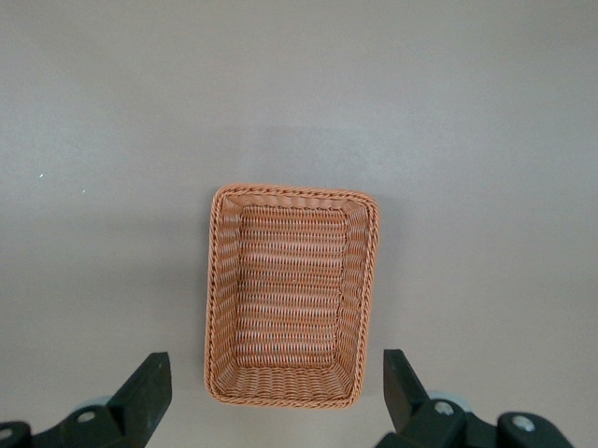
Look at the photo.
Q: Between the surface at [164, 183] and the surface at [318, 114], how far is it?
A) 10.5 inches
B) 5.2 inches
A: A) 10.5 inches
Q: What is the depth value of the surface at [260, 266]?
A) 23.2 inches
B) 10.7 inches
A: A) 23.2 inches
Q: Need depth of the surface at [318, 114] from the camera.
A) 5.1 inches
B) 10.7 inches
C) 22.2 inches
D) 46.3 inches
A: C) 22.2 inches
